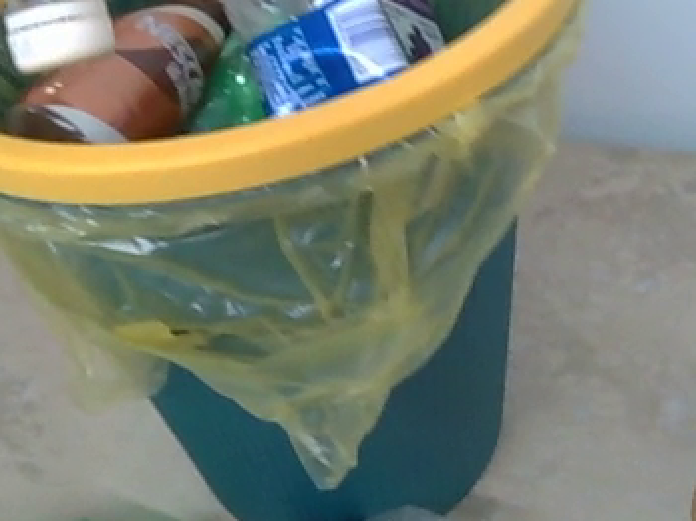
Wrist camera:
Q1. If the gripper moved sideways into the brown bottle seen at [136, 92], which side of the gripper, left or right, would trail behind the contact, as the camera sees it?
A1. Right.

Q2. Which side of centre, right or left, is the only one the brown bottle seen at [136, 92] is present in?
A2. Left.

